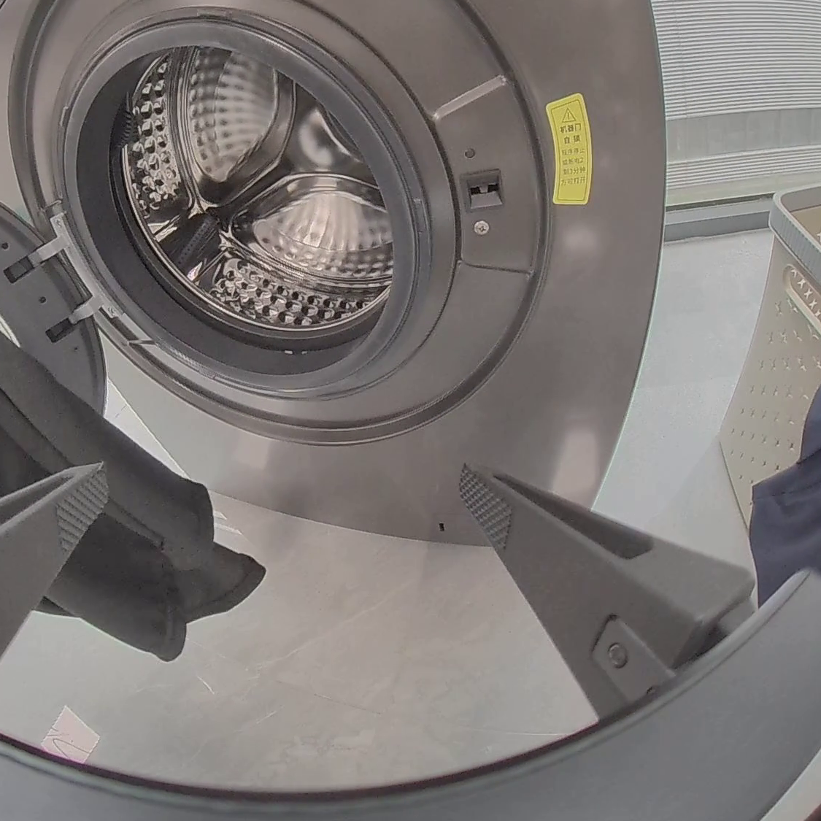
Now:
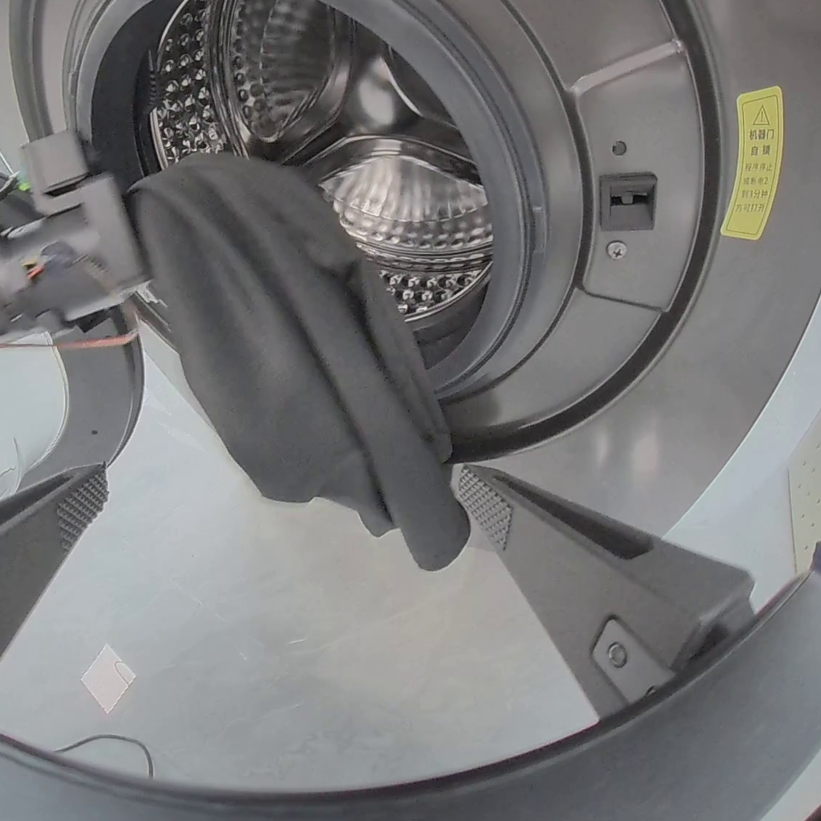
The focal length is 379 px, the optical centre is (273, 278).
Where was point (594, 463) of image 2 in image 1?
[509, 425]
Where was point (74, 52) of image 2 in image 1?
[65, 91]
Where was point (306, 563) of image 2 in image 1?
[265, 576]
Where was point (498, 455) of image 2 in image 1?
[419, 427]
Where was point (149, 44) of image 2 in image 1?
[127, 89]
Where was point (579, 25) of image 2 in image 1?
[434, 76]
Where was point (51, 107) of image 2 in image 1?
[35, 137]
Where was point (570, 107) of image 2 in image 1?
[433, 129]
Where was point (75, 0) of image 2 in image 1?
[71, 48]
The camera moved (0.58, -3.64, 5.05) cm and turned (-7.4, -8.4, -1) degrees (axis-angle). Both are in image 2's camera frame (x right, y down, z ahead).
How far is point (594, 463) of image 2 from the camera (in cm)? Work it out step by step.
Same point in image 1: (509, 425)
Lens distortion: too large to triangulate
Depth by eye ≈ 18.5 cm
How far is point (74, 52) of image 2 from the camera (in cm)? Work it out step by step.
Same point in image 1: (65, 91)
Lens distortion: too large to triangulate
Depth by eye ≈ 20.6 cm
